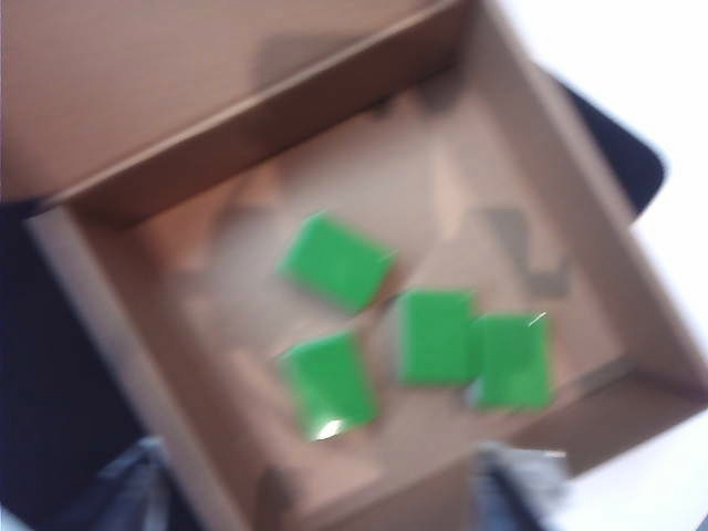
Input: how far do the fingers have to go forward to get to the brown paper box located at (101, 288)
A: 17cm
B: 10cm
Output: B: 10cm
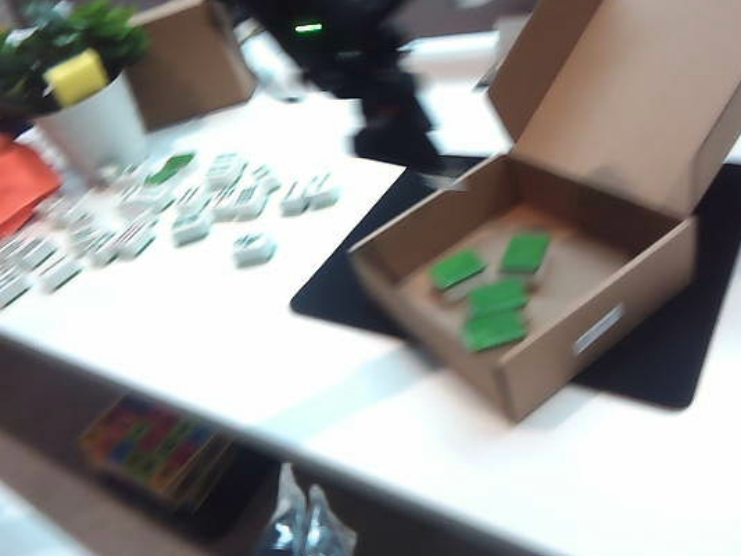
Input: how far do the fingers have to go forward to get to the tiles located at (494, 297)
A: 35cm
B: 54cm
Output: A: 35cm
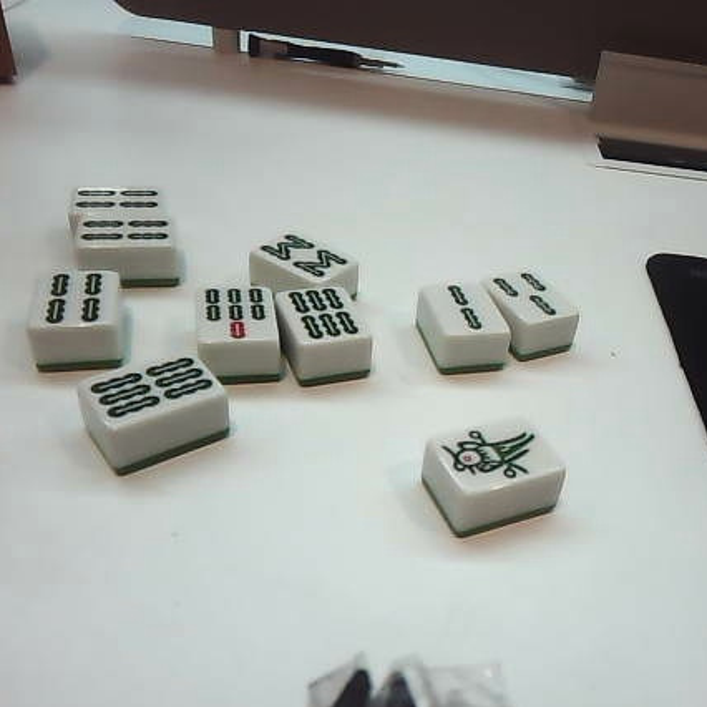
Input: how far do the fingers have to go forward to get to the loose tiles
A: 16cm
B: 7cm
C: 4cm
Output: A: 16cm
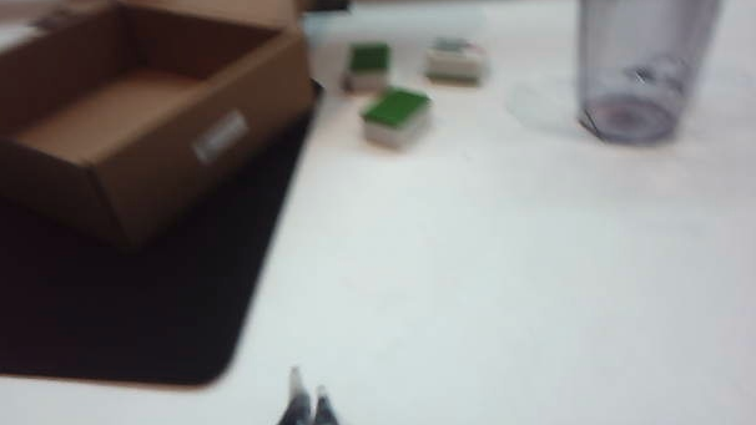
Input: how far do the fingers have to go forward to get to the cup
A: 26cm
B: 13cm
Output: A: 26cm
